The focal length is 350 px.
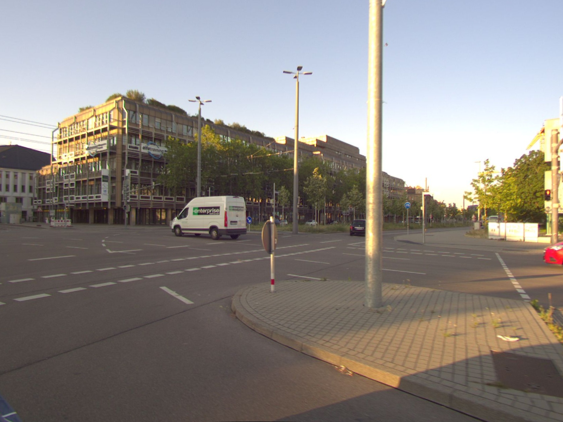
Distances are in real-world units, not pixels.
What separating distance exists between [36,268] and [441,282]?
36.2 feet

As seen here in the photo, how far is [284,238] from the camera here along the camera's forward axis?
2736cm

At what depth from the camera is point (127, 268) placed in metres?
10.00

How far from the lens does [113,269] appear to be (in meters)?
9.62

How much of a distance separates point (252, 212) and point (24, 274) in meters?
14.7

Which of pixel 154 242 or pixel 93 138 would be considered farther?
pixel 93 138

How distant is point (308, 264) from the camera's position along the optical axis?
12.6 m

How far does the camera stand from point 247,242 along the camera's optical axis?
22.8 meters

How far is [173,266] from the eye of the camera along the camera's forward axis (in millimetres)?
10744

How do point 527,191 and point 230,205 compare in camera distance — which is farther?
point 527,191

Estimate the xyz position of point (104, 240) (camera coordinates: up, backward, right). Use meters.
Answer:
(-1.73, -20.31, -10.59)

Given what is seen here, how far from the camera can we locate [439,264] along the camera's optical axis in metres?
13.9

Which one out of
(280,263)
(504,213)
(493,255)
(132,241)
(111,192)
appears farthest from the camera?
(111,192)

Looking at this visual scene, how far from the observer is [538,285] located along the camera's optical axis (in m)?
9.23

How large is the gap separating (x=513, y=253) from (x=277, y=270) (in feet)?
55.4

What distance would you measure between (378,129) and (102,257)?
10.9m

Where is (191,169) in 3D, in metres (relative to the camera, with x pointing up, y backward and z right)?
(6.96, -59.38, -15.48)

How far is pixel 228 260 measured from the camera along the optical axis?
12.9 metres

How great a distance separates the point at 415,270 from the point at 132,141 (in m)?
57.5

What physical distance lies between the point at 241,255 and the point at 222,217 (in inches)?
274

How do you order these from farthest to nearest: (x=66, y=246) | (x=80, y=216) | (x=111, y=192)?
1. (x=80, y=216)
2. (x=111, y=192)
3. (x=66, y=246)

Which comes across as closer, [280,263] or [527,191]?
[280,263]

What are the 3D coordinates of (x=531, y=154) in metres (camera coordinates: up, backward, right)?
(11.42, -76.75, 51.94)
